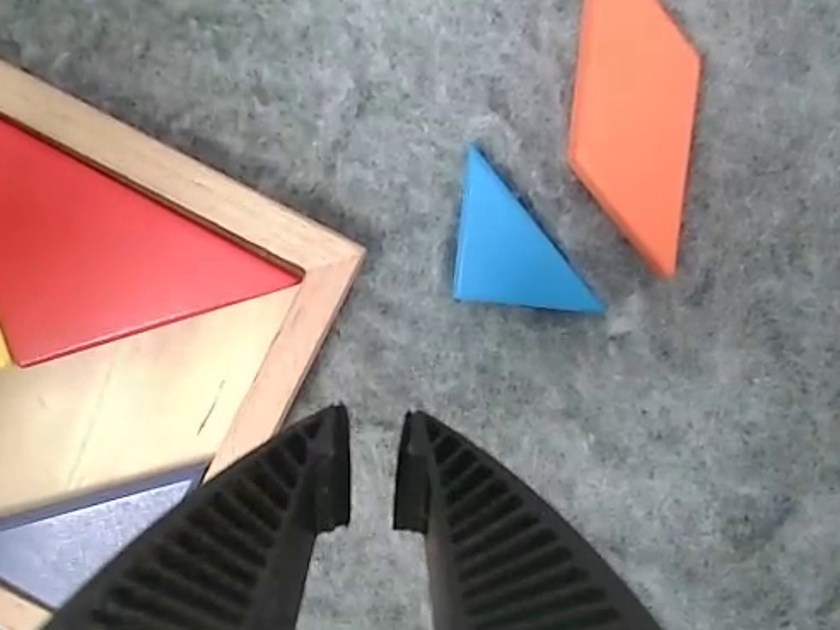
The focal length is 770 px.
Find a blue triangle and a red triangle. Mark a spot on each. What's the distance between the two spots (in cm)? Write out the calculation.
Blue triangle: pixel (509, 262), depth: about 17.1 cm
Red triangle: pixel (87, 262), depth: about 17.2 cm
Offset in the image plane: about 9.4 cm
Depth offset = 17.2 - 17.1 = 0.1 cm
Straight-line distance = sqrt(offset in the image plane^2 + depth offset^2) = sqrt(9.4^2 + 0.1^2) = 9.4 cm
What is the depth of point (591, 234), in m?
0.176
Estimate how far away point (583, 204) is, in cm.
17.5
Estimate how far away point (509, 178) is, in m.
0.175
